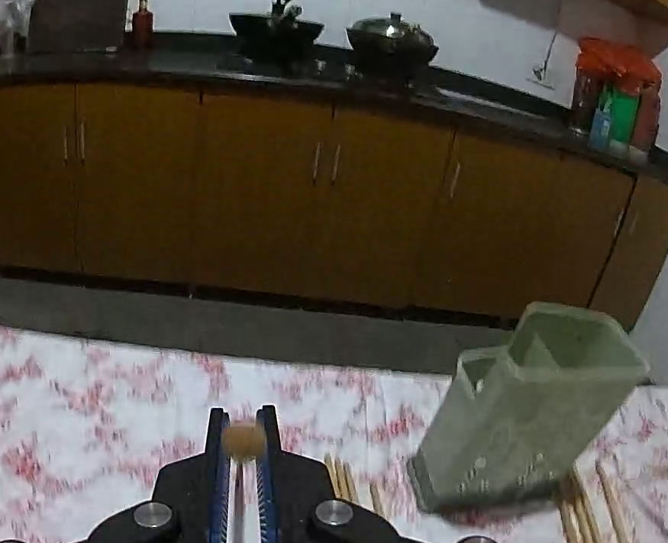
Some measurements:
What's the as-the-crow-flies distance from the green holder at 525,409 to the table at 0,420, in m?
The distance is about 0.37 m.
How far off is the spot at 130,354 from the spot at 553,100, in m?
Close to 2.14 m.
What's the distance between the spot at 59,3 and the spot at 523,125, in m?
I'd say 1.78 m.
